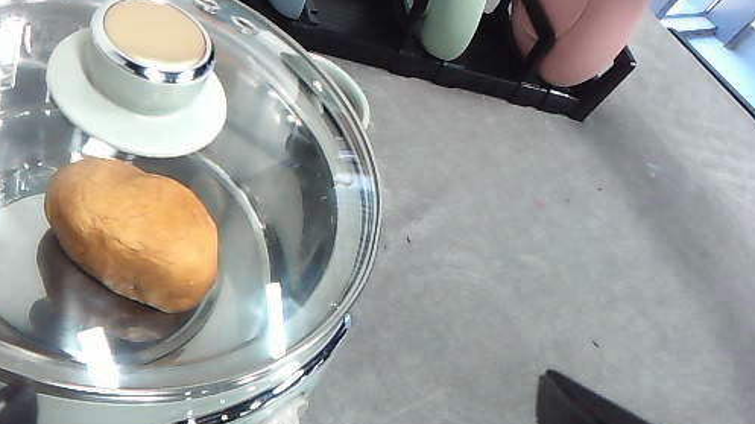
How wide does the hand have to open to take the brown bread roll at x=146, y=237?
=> 58 mm.
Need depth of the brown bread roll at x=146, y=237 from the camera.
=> 317 mm.
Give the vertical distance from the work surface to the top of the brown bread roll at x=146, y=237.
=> 107 mm.
